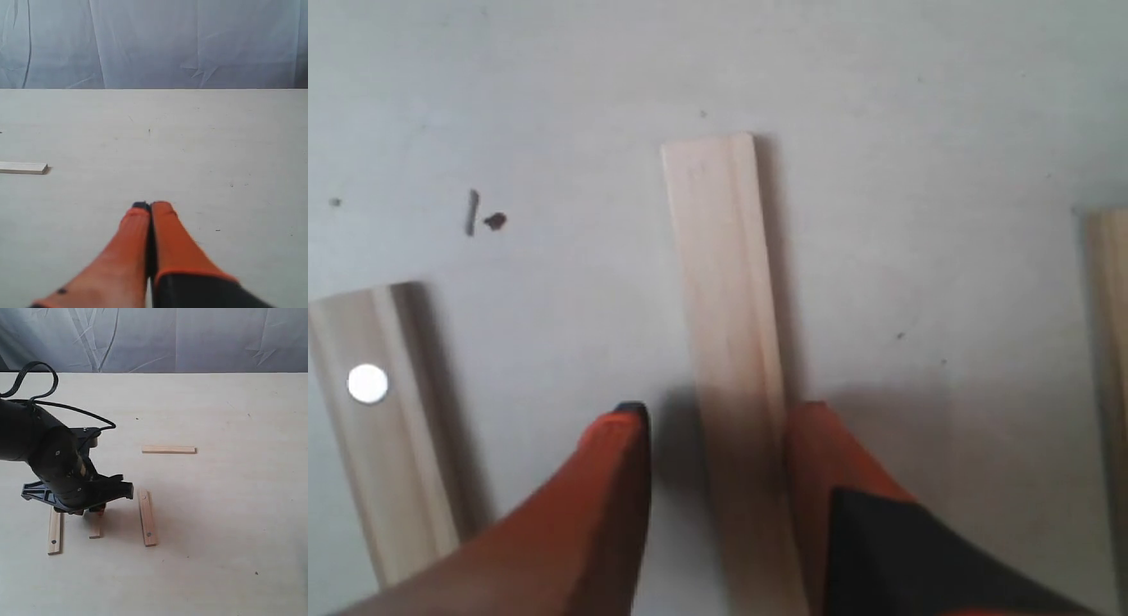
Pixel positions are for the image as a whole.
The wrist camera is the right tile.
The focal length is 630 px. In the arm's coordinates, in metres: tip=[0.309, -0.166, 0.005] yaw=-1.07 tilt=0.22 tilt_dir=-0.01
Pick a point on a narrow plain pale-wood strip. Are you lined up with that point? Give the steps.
Narrow plain pale-wood strip: at (721, 295)
Spot straight below the gripper: (722, 441)
Gap right in the picture: about 0.000 m
Gap up in the picture: about 0.027 m
Picture right, in the arm's axes = (cos(yaw), sin(yaw)) = (cos(-1.07), sin(-1.07)) = (0.480, -0.877)
Picture up, in the arm's axes = (-sin(yaw), cos(yaw)) = (0.877, 0.480)
Move = gap right * picture right + gap up * picture up = 0.000 * (0.480, -0.877) + 0.027 * (0.877, 0.480) = (0.024, 0.013) m
Target = tip + move = (0.309, -0.166) + (0.024, 0.013) = (0.333, -0.153) m
Distance to move = sqrt(0.024^2 + 0.013^2) = 0.027 m
Lined up (within 0.02 m)? 0.027 >= 0.02, so no
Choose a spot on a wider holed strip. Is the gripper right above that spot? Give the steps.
Wider holed strip: at (380, 423)
Spot straight below the gripper: (722, 441)
Gap right in the picture: about -0.065 m
Gap up in the picture: about 0.004 m
Picture right, in the arm's axes = (cos(yaw), sin(yaw)) = (cos(-1.07), sin(-1.07)) = (0.480, -0.877)
Picture up, in the arm's axes = (-sin(yaw), cos(yaw)) = (0.877, 0.480)
Move = gap right * picture right + gap up * picture up = -0.065 * (0.480, -0.877) + 0.004 * (0.877, 0.480) = (-0.028, 0.059) m
Target = tip + move = (0.309, -0.166) + (-0.028, 0.059) = (0.281, -0.107) m
Distance to move = sqrt((-0.028)^2 + 0.059^2) = 0.065 m
Lined up (within 0.02 m)? 0.065 >= 0.02, so no
